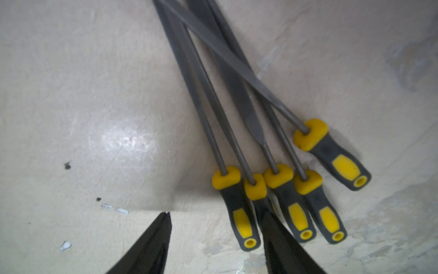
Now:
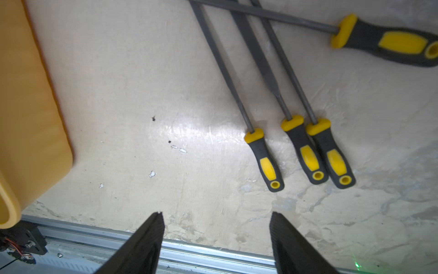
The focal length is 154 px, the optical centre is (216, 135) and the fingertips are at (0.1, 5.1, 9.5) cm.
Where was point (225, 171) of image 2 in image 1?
[188, 232]
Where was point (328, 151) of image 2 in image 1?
[320, 209]
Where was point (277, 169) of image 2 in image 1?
[254, 224]
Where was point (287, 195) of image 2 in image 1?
[262, 251]
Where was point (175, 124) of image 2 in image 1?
[109, 175]
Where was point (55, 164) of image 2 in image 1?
out of view
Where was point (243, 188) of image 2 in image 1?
[210, 250]
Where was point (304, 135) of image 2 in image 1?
[293, 192]
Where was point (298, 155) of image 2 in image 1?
[285, 213]
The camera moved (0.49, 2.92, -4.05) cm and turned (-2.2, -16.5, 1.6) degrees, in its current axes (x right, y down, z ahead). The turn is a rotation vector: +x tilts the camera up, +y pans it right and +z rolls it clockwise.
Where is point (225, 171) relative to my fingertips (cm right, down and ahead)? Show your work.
Same point in image 1: (188, 232)
Lens distortion: small
With the camera's turn undone = (188, 232) rotated by (2.2, 16.5, -1.6) degrees = (235, 223)
Parallax in y = 223 − 171 = 52 px
Pixels from centre = 223 − 135 = 88 px
Depth = (focal length × move down − pixels from centre × move ahead) / parallax = (154 × 2.92 − 88 × (-4.05)) / 52 = (449.68 − (-356.4)) / 52 = 806.08 / 52 = 15.5 cm
Right of the camera ≈ 0.9 cm
Down from the camera ≈ 3.3 cm
Offset = (right, down, depth) − fingertips = (0.9, 3.3, 15.5) − (0.1, 5.1, 9.5) = (0.8, -1.8, 6.0) cm
Between the fingers? no
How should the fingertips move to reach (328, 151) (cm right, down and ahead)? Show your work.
Same point in image 1: (320, 209)
Lens distortion: small
With the camera's turn undone = (320, 209) rotated by (2.2, 16.5, -1.6) degrees = (402, 218)
Parallax in x = 402 − 328 = 74 px
Pixels from centre = 402 − 216 = 186 px
Depth = (focal length × move right − pixels from centre × move ahead) / parallax = (154 × 0.49 − 186 × (-4.05)) / 74 = (75.46 − (-753.3)) / 74 = 828.76 / 74 = 11.2 cm
Right of the camera ≈ 8.2 cm
Down from the camera ≈ 1.0 cm
Offset = (right, down, depth) − fingertips = (8.2, 1.0, 11.2) − (0.1, 5.1, 9.5) = (8.1, -4.1, 1.7) cm
Between the fingers? no
